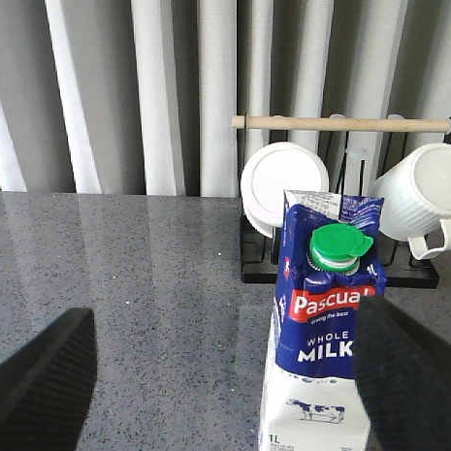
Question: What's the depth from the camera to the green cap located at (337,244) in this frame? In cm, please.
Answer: 27.5 cm

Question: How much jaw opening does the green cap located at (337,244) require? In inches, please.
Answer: 1.2 in

